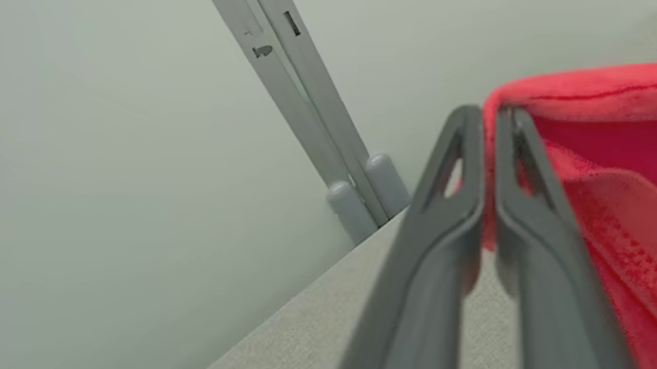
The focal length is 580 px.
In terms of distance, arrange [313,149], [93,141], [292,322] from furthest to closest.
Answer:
[313,149], [93,141], [292,322]

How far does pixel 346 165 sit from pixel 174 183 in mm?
230

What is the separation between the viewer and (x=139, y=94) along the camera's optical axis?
69.0 cm

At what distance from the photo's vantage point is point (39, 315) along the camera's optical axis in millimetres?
768

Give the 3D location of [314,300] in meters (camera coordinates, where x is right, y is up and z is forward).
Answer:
(-0.009, -0.104, 0.563)

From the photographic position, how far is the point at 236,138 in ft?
2.498

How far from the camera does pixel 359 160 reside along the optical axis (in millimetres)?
862

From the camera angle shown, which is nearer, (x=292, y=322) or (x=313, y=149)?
(x=292, y=322)

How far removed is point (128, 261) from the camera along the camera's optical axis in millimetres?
782

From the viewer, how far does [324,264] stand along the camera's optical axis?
0.914 m

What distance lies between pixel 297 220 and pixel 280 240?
0.035 meters

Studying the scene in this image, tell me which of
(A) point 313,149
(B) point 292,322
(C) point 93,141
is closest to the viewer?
(B) point 292,322

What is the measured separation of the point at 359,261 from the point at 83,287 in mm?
367

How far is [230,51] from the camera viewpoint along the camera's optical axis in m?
0.706

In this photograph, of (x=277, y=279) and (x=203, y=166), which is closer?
(x=203, y=166)

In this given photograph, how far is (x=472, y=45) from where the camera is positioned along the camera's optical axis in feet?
2.786

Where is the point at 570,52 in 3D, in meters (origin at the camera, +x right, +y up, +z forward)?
(0.423, 0.230, 0.943)

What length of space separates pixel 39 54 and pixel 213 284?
0.367 m

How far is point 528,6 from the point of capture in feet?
2.821

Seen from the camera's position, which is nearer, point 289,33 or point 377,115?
point 289,33

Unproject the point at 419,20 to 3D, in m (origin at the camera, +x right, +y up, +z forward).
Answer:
(0.125, 0.232, 0.794)

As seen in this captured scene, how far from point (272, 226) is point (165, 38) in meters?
0.297

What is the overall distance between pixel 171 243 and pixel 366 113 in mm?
297
